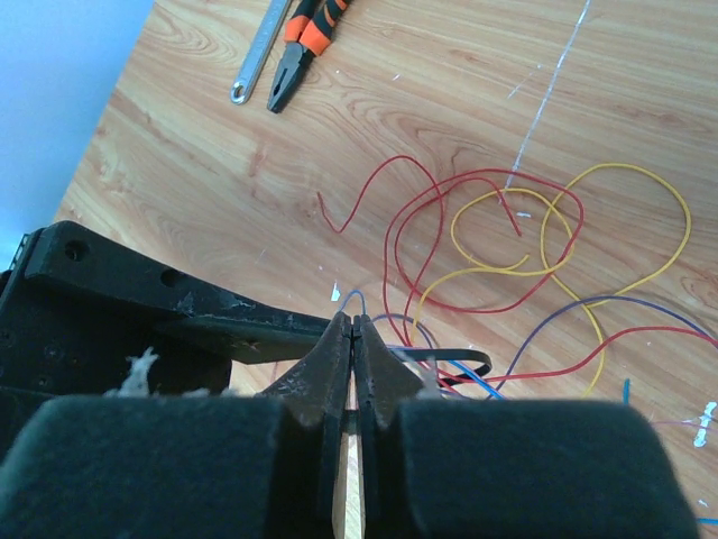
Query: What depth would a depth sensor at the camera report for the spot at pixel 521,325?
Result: 29.1 centimetres
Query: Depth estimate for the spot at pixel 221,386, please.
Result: 20.3 centimetres
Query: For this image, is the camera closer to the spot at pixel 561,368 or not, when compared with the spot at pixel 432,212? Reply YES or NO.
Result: YES
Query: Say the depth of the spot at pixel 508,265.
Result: 30.0 centimetres
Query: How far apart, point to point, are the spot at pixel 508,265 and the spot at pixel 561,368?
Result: 7.5 centimetres
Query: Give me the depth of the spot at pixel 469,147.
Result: 32.8 centimetres
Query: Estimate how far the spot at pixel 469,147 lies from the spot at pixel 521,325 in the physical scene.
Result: 13.6 centimetres
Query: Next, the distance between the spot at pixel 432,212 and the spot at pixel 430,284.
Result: 5.5 centimetres
